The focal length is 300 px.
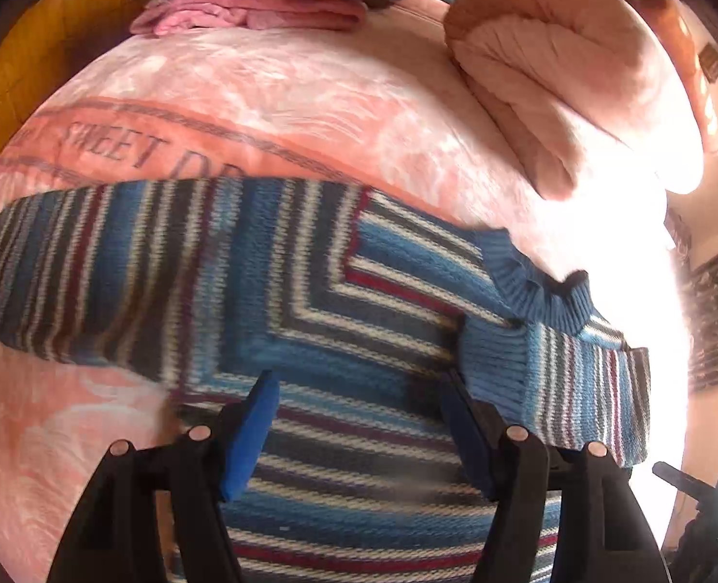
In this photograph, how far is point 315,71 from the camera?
31.6cm

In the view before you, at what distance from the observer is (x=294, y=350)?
0.590ft

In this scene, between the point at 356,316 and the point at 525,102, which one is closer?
the point at 356,316

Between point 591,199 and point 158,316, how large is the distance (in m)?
0.538

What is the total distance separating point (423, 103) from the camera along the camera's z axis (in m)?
0.352

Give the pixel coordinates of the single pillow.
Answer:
[565,82]

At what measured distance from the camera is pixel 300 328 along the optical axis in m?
0.186

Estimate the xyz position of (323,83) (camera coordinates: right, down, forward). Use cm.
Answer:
(-4.5, -26.4, 30.7)

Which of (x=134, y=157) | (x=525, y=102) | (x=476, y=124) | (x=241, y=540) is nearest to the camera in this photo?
(x=241, y=540)

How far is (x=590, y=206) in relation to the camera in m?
0.357

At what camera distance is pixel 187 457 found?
60 mm

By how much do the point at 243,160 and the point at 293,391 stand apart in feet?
0.652

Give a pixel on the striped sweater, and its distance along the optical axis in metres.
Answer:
(270, 294), 0.186 metres

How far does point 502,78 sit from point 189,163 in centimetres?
45.2

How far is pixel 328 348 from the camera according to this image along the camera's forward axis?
189 mm

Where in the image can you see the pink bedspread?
(270,92)

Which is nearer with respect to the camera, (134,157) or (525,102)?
(134,157)

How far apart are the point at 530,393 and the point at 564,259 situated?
0.220 m

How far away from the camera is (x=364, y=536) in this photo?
144 mm

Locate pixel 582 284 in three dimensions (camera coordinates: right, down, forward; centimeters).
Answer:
(25.7, -1.1, 27.0)
